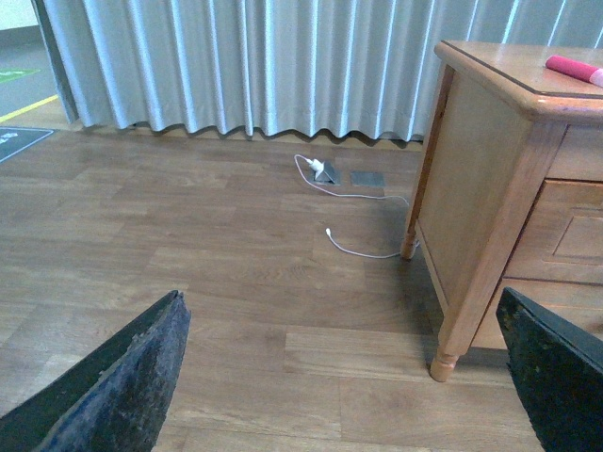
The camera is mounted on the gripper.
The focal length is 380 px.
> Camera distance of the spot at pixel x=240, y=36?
1.399 meters.
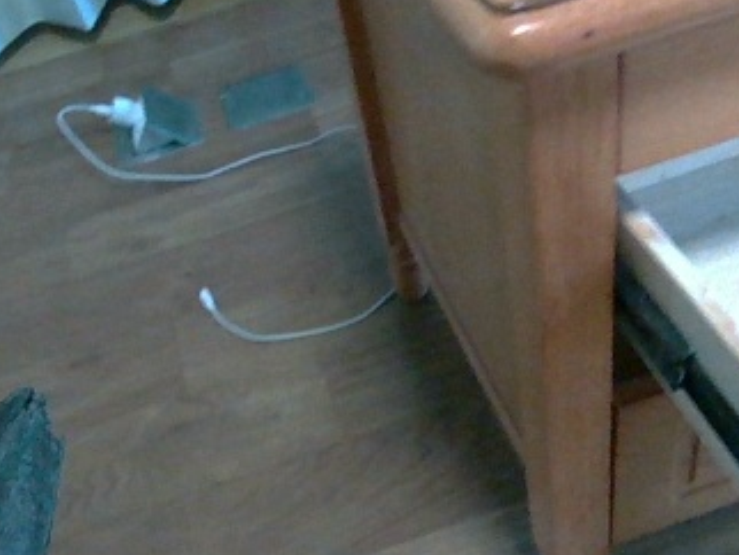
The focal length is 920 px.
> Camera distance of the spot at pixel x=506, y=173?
0.388 meters.
